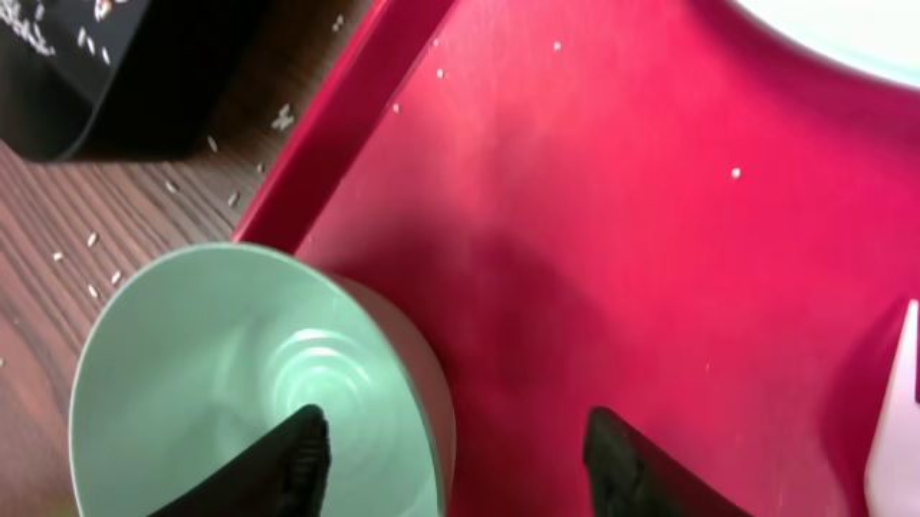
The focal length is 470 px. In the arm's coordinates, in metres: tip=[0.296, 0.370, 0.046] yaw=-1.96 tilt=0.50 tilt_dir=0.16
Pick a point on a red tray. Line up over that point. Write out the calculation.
Red tray: pixel (656, 287)
Spot straight below the gripper: (501, 369)
Error right in the picture ≈ 0.044 m
Error up in the picture ≈ 0.027 m
Picture right, in the arm's axes = (cos(yaw), sin(yaw)) = (cos(-1.96), sin(-1.96)) = (-0.379, -0.925)
Picture up, in the arm's axes = (-sin(yaw), cos(yaw)) = (0.925, -0.379)
Move = error right * picture right + error up * picture up = 0.044 * (-0.379, -0.925) + 0.027 * (0.925, -0.379) = (0.008, -0.051) m
New position = tip + move = (0.296, 0.370) + (0.008, -0.051) = (0.304, 0.319) m
Length of the move = sqrt(0.008^2 + (-0.051)^2) = 0.052 m
Lined up to begin with (within 0.02 m)? 0.052 >= 0.02, so no
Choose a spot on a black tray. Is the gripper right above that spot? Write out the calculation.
Black tray: pixel (154, 112)
Spot straight below the gripper: (501, 369)
Error right in the picture ≈ -0.114 m
Error up in the picture ≈ 0.082 m
Picture right, in the arm's axes = (cos(yaw), sin(yaw)) = (cos(-1.96), sin(-1.96)) = (-0.379, -0.925)
Picture up, in the arm's axes = (-sin(yaw), cos(yaw)) = (0.925, -0.379)
Move = error right * picture right + error up * picture up = -0.114 * (-0.379, -0.925) + 0.082 * (0.925, -0.379) = (0.119, 0.074) m
New position = tip + move = (0.296, 0.370) + (0.119, 0.074) = (0.415, 0.444) m
Length of the move = sqrt(0.119^2 + 0.074^2) = 0.140 m
Lined up (within 0.02 m)? 0.140 >= 0.02, so no
